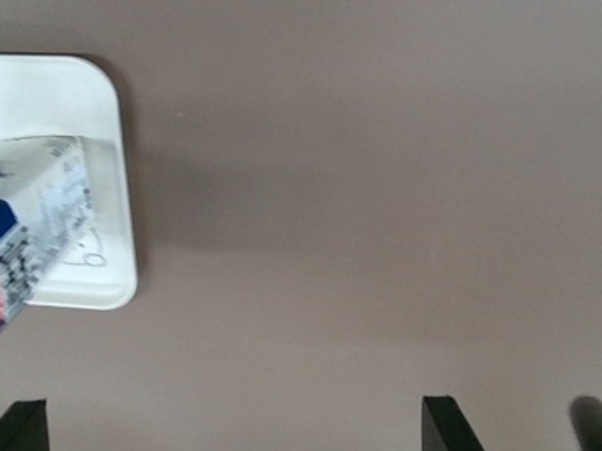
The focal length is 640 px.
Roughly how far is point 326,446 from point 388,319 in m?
0.162

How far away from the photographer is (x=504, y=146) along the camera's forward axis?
45.2 centimetres

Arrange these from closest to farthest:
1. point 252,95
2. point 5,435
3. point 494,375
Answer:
point 5,435
point 252,95
point 494,375

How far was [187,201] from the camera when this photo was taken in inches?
19.53

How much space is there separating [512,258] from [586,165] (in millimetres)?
90

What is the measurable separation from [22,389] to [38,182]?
0.966 feet

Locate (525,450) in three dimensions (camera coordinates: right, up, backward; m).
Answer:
(0.203, -0.203, -0.595)

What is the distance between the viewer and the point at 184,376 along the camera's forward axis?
0.589 m

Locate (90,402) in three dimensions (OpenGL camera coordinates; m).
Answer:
(-0.204, -0.171, -0.618)

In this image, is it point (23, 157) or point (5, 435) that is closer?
point (5, 435)

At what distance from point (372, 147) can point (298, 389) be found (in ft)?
0.801

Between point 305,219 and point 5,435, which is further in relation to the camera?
point 305,219

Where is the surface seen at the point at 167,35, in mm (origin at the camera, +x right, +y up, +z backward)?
(-93, 133, -431)

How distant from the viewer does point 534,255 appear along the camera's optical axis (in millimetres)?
494

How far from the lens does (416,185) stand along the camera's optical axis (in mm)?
473

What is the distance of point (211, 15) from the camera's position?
422 millimetres

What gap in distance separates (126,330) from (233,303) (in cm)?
10.6

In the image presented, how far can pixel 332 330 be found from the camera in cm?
54.6

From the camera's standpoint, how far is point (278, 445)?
620mm

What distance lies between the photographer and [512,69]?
0.424 meters

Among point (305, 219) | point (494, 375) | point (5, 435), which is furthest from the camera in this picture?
point (494, 375)

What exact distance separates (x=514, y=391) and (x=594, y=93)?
0.268 m

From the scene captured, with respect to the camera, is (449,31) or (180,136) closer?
(449,31)
